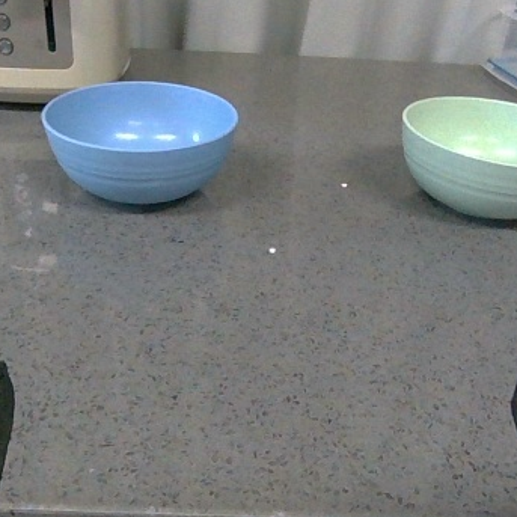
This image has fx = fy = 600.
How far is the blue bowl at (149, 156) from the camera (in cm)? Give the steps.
Physical size ≈ 11.6 cm
Edge pixels: (50, 143), (231, 143)
Size in pixels = 231 − 50 = 181 px
Depth = focal length × physical size ÷ size in pixels = 600 × 11.6 ÷ 181 = 38.5 cm
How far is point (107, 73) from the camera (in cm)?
56.6
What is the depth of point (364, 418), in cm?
26.2
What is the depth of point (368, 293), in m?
0.342
